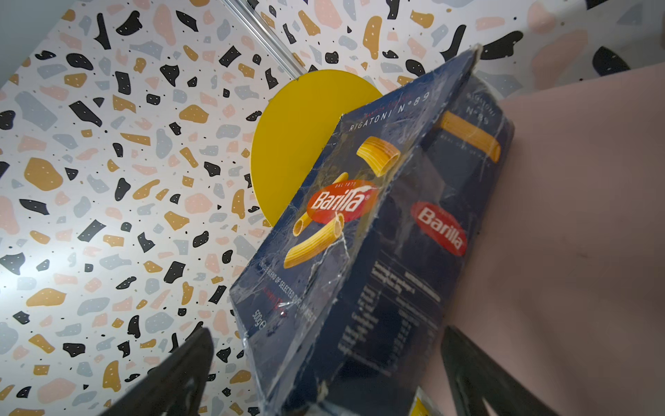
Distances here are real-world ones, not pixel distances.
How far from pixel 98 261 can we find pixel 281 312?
0.663 m

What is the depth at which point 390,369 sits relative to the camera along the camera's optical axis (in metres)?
0.095

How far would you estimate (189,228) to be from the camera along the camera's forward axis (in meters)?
0.605

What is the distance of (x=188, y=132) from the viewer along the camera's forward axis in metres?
0.573

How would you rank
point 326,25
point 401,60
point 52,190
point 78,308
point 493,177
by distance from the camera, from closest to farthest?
point 493,177, point 401,60, point 326,25, point 52,190, point 78,308

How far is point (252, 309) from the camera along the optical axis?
154 millimetres

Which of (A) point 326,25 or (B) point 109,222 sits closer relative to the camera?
(A) point 326,25

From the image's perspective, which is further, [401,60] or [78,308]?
[78,308]

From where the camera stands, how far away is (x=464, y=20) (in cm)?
30.4

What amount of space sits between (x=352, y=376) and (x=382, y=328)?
0.020 m

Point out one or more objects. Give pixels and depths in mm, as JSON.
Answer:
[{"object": "wall", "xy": [54, 252], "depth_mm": 510}]

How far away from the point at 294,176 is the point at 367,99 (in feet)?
0.388

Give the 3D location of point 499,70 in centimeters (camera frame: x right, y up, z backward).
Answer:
(23.8, 17.6, -32.4)

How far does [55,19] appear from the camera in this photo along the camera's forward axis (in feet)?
1.505

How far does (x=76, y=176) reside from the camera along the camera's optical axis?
1.674ft

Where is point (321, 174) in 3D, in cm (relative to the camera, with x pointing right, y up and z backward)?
(-0.5, 2.6, -20.8)

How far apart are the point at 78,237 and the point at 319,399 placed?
2.324 ft

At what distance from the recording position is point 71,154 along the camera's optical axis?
19.78 inches
